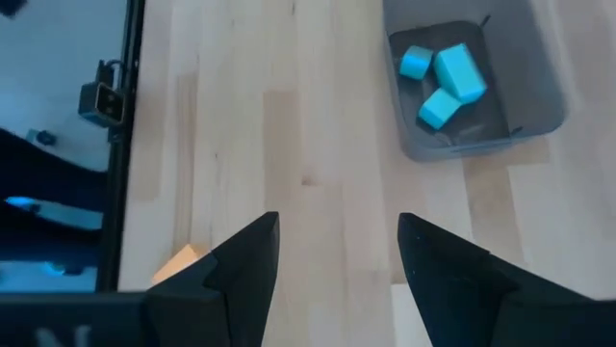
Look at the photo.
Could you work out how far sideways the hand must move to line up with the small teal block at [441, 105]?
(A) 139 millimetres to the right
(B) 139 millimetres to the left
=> A
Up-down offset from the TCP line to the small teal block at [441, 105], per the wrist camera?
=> 3 millimetres up
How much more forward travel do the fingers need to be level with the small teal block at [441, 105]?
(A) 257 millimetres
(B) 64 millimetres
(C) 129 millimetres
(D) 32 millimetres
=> A
